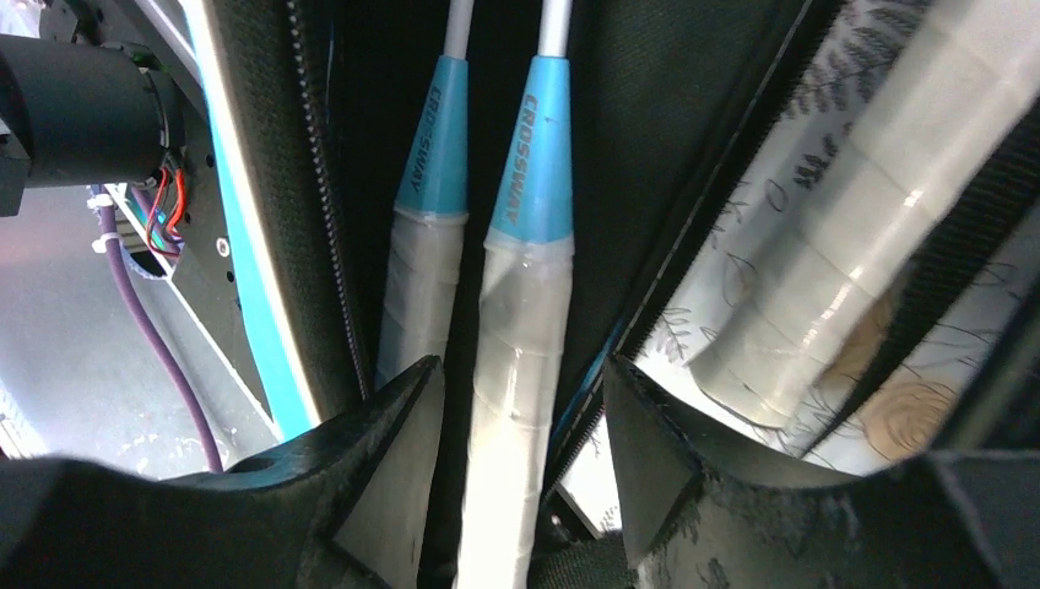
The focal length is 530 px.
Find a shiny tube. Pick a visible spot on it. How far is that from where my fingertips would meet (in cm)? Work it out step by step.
Where the fingertips would meet: pixel (522, 366), depth ≈ 14.9 cm
Shiny tube: pixel (954, 97), depth ≈ 10.7 cm
Ahead = object depth − fingertip depth = 10.7 − 14.9 = -4.2 cm
Right of the fingertips ≈ 8.8 cm
Down from the fingertips ≈ -6.0 cm
Total distance = √(ahead² + right² + down²) = √((-4.2)² + 8.8² + (-6.0)²) = 11.4 cm
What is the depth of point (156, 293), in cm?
32.3
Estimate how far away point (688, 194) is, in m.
0.158
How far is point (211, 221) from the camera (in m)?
0.268
